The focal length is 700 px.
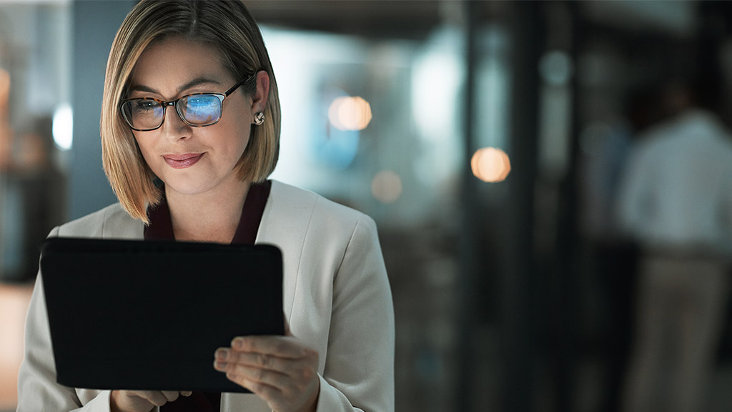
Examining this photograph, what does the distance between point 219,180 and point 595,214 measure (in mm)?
3735

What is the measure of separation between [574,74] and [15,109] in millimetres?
3142

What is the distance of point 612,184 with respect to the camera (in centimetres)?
413

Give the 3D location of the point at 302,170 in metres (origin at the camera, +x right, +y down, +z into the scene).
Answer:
(-0.37, -0.20, 4.05)

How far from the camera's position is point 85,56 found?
3.37 ft

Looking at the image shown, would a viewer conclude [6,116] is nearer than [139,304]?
No

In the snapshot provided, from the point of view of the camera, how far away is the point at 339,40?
4.26 m

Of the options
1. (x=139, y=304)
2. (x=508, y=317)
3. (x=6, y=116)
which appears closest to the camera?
(x=139, y=304)

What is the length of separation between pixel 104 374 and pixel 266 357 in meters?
0.17

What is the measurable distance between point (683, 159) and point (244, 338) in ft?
12.3

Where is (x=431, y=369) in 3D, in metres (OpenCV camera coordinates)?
(0.42, 1.04, 4.48)

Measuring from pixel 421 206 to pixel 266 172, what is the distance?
11.6 ft

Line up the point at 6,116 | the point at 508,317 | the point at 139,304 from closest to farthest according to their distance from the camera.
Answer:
the point at 139,304
the point at 6,116
the point at 508,317

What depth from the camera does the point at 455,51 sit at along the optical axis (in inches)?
169

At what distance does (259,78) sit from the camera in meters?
0.80

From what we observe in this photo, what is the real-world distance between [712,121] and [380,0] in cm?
205

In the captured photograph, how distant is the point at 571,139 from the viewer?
4215mm

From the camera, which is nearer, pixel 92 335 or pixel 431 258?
pixel 92 335

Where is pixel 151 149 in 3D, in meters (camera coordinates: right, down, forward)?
(-0.24, -0.06, 0.77)

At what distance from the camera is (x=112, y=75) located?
0.76 m

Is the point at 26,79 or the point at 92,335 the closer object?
the point at 92,335

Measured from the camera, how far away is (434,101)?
14.1 feet

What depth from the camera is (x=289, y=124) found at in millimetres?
3979
